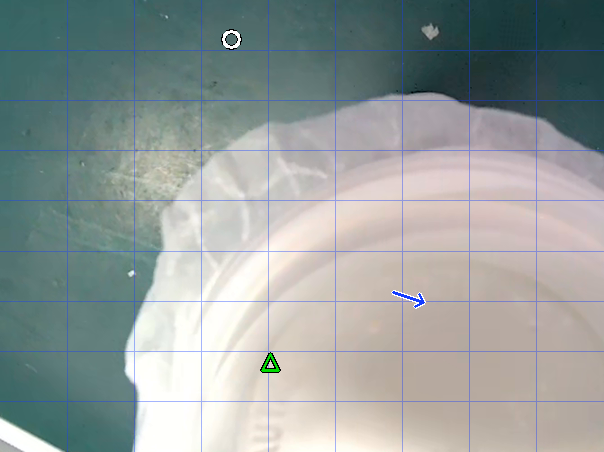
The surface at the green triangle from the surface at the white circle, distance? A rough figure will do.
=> 203mm
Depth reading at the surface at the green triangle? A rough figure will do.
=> 92mm
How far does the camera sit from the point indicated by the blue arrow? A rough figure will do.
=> 86mm
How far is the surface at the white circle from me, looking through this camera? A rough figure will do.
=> 270mm
